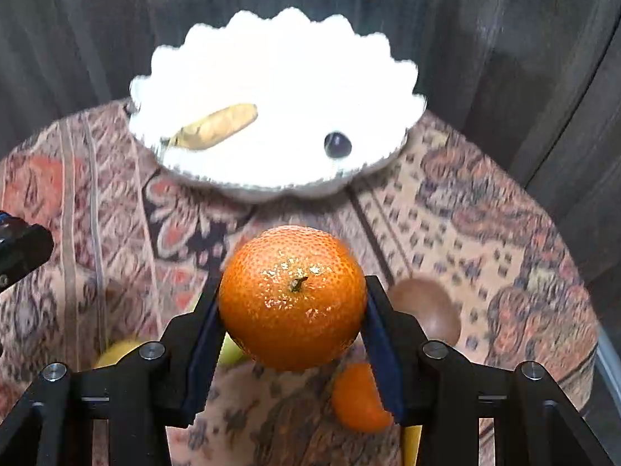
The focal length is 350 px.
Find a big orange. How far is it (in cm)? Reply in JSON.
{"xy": [293, 304], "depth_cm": 9.1}
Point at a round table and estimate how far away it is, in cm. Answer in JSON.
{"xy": [482, 201], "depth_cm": 29.8}
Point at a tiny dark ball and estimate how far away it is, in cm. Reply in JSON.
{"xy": [338, 144], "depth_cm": 31.2}
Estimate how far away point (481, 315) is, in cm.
23.1
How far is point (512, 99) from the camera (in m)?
0.310
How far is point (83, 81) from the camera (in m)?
0.416
